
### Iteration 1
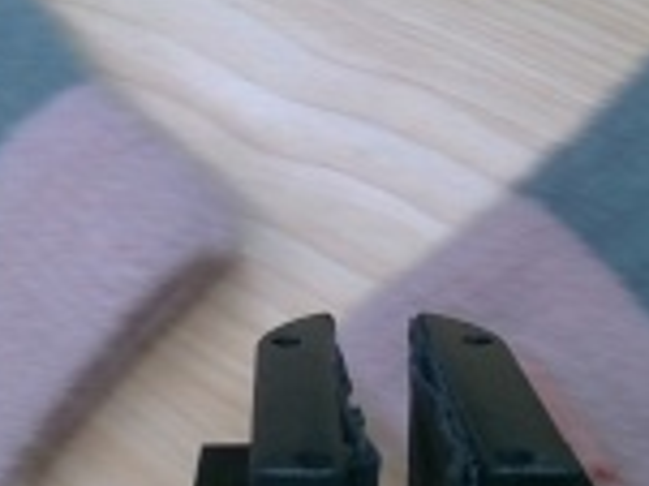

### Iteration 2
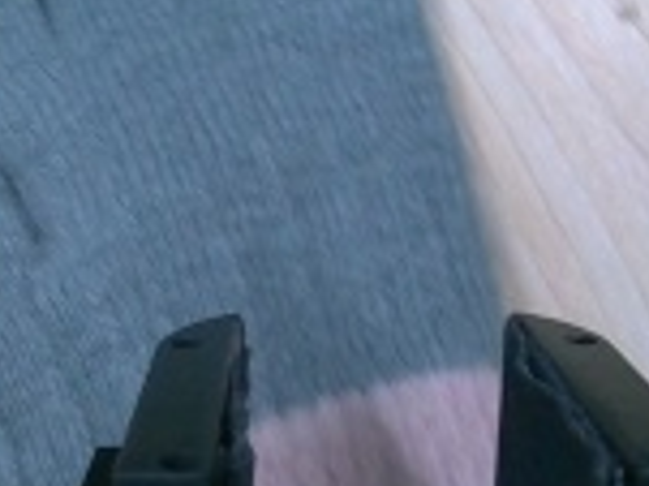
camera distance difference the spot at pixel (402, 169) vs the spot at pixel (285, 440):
0.03 m
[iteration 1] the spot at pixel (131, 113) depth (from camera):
0.21 m
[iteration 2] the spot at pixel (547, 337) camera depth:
0.10 m
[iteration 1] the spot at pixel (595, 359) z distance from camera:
0.18 m
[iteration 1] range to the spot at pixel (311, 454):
0.08 m
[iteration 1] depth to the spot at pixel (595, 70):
0.21 m
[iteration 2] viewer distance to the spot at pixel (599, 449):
0.08 m
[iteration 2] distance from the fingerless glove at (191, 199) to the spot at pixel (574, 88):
0.08 m
